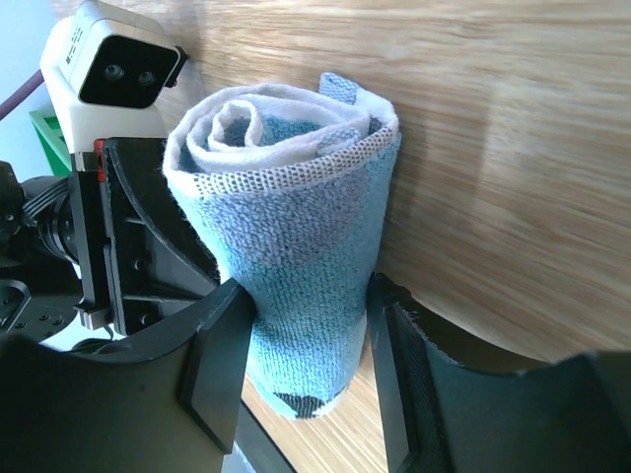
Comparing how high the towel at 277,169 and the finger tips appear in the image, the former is higher.
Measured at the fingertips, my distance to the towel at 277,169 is 68 mm.
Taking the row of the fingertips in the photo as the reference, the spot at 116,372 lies below it.
